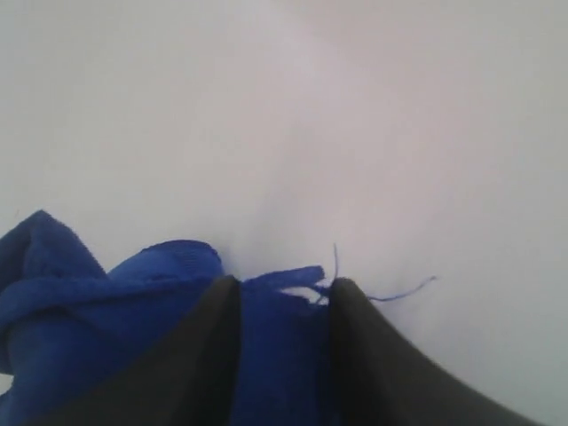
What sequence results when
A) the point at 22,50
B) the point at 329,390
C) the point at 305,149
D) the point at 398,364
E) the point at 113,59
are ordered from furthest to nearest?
the point at 22,50 → the point at 113,59 → the point at 305,149 → the point at 329,390 → the point at 398,364

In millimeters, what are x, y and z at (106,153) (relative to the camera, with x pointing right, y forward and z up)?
(-109, 272, 26)

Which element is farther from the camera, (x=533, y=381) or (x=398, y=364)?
(x=533, y=381)

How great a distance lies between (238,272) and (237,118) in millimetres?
77

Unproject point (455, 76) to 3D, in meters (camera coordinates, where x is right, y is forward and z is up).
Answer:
(0.061, 0.155, 0.042)

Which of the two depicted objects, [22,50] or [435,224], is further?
[22,50]

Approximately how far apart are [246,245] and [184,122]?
3.51 inches

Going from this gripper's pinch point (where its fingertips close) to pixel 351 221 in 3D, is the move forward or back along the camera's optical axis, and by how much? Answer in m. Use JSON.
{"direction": "forward", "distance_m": 0.039}

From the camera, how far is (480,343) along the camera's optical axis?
0.124m

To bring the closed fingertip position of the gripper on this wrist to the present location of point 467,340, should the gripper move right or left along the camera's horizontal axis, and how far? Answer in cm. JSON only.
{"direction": "right", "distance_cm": 5.3}

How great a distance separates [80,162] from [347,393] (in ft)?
0.820

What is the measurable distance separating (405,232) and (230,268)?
0.076m

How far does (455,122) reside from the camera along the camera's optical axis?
0.491 ft

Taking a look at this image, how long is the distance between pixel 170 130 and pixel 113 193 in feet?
0.167

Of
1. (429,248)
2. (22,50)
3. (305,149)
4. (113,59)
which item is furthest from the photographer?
(22,50)

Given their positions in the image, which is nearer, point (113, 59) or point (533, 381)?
point (533, 381)

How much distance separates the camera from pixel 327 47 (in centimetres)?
19.5

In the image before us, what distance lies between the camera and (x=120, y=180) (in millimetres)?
253

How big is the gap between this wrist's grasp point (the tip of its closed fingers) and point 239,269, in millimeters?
64

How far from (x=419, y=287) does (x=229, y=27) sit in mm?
174

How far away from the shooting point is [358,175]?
16.5 centimetres

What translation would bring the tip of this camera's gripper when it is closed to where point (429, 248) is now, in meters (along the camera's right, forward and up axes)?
(0.047, 0.020, 0.015)

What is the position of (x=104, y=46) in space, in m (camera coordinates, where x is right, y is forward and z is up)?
(-0.129, 0.319, 0.108)

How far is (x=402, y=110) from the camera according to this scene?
16.3 centimetres

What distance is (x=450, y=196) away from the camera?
0.467ft

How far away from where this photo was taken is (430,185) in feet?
0.482

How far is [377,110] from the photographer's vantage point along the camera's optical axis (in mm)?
169
